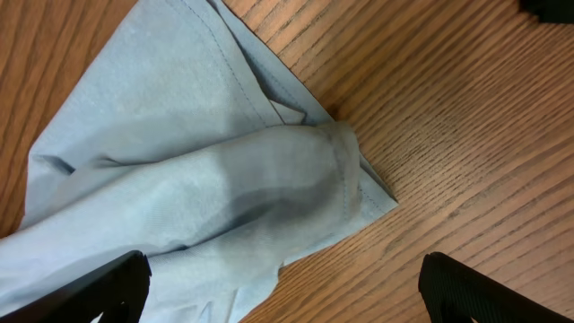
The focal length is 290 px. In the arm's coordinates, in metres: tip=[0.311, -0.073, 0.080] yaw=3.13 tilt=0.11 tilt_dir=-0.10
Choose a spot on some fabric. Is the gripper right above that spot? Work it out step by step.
Fabric: at (198, 169)
Where the gripper would land: (300, 166)
Error right in the image ~ -0.061 m
Error up in the image ~ -0.006 m
Image right, in the arm's axes = (cos(yaw), sin(yaw)) = (cos(3.13), sin(3.13)) = (-1.000, 0.012)
Image up, in the arm's axes = (-sin(yaw), cos(yaw)) = (-0.012, -1.000)
Move = error right * image right + error up * image up = -0.061 * (-1.000, 0.012) + (-0.006) * (-0.012, -1.000) = (0.061, 0.005) m
Goal = tip + move = (0.311, -0.073) + (0.061, 0.005) = (0.372, -0.068) m
Distance to move = sqrt(0.061**2 + 0.005**2) = 0.061 m
Lined up (within 0.02 m)? 0.061 >= 0.02, so no
